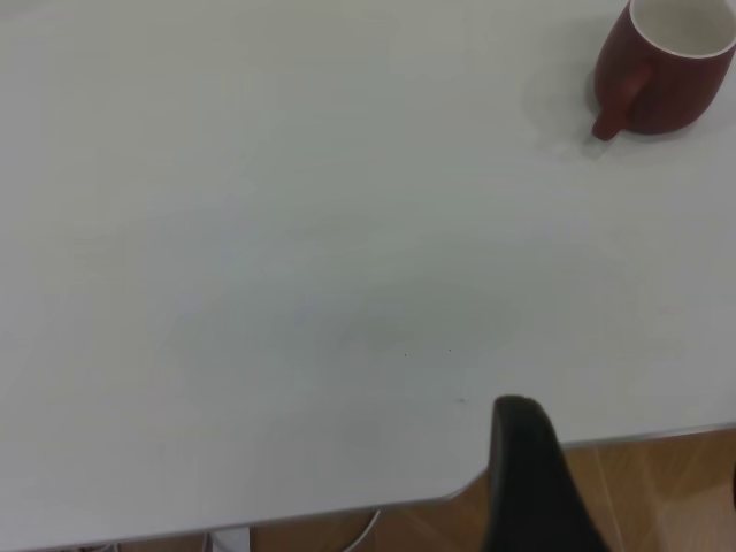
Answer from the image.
What is the direct line distance between the surface at (535, 257) and the surface at (120, 110), in millimeters? Digits only.

359

Report the depth value at the surface at (671, 277). Give it in millimeters. Digits only.

519

The surface at (713, 460) or the surface at (120, 110): which one is nearer the camera?

surface at (120, 110)

Can you estimate how far the surface at (671, 277) is from the surface at (201, 461), in millimeters? Digits only.

356

